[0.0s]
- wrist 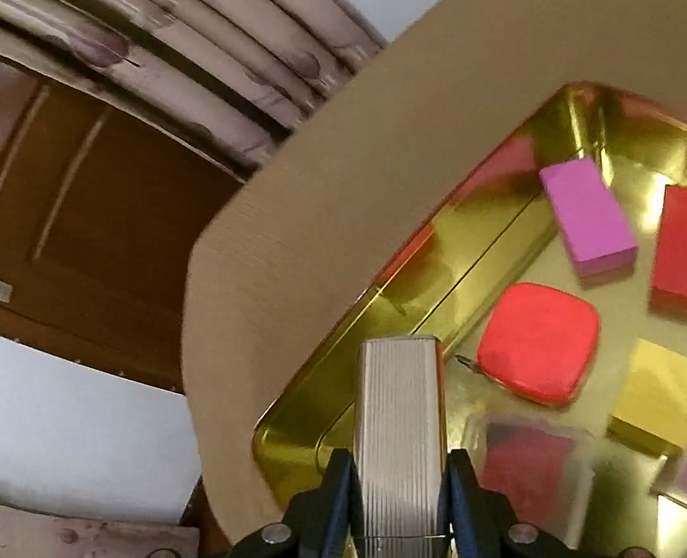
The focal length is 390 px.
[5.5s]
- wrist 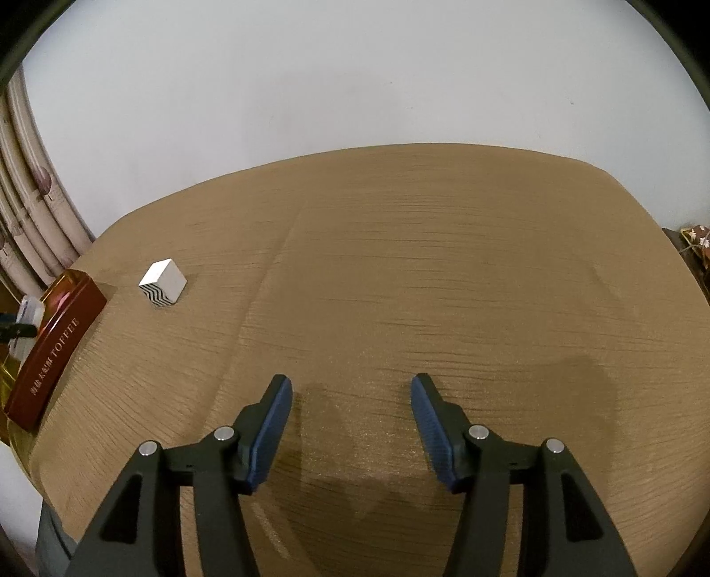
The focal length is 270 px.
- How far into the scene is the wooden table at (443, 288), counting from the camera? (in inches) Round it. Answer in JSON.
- {"value_in": 6}
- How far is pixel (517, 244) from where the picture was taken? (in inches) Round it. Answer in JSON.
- {"value_in": 6}
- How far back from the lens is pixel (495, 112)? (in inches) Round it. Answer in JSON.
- {"value_in": 9}
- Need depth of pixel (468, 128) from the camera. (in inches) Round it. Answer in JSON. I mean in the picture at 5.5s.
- {"value_in": 11}
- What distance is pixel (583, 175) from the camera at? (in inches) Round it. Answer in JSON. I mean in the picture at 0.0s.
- {"value_in": 7}
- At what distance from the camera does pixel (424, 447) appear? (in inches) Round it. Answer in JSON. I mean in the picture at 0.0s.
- {"value_in": 4}
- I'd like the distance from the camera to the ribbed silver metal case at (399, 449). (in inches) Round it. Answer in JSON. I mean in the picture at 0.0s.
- {"value_in": 4}
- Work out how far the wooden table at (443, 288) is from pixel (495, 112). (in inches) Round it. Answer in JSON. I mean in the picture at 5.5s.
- {"value_in": 11}
